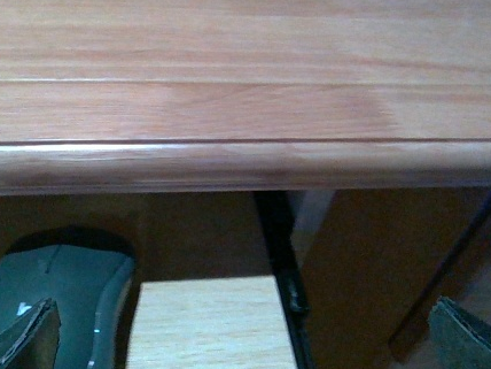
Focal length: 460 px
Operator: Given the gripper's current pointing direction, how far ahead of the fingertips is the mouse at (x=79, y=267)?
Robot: roughly 0.071 m
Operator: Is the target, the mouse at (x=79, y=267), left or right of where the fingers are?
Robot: left
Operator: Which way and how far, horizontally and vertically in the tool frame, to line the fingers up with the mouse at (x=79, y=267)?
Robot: left by 0.057 m, down by 0.039 m
